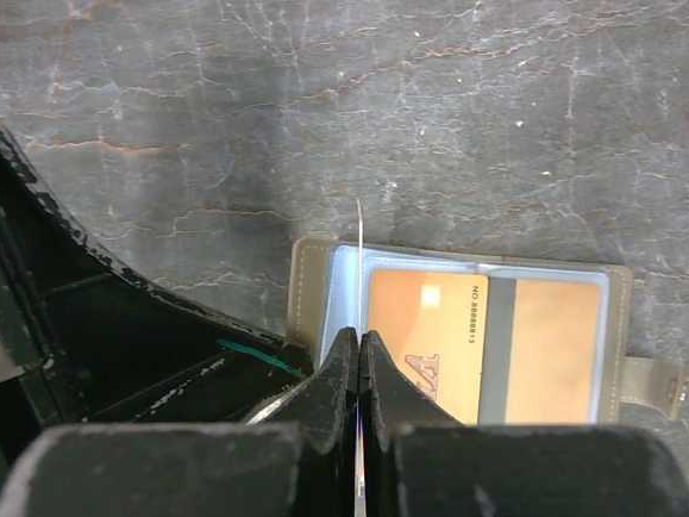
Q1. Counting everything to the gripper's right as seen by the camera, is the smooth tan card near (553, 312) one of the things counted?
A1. yes

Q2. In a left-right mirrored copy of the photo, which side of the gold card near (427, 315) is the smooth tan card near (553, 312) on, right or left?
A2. left

